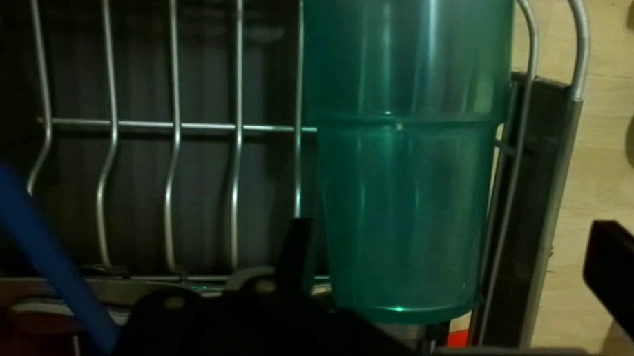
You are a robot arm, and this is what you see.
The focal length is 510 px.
Q1. Which one is deeper in the image, the surface at (212, 214) or the green cup near (410, 139)?
A1. The farther one is the surface at (212, 214).

Q2. How far off is the blue handle near (42, 245) from the surface at (12, 336)?
A2. It comes to 10.4 centimeters.

Q3. What is the direct line distance between the surface at (368, 168) and the green cup near (410, 139)?
A3. The distance is about 2.1 centimeters.

Q4. What's the depth of the blue handle near (42, 245) in this frame?
A4. I'd estimate 22.2 centimeters.

Q5. Need the farther of the surface at (12, 336) and the surface at (630, 143) from the camera.
A5. I think the surface at (630, 143).

Q6. Depth to the surface at (368, 168), please.
A6. I'd estimate 19.7 centimeters.

Q7. Work out whether the surface at (513, 342) or the surface at (579, 17) is the more distant one.
A7. That's the surface at (513, 342).

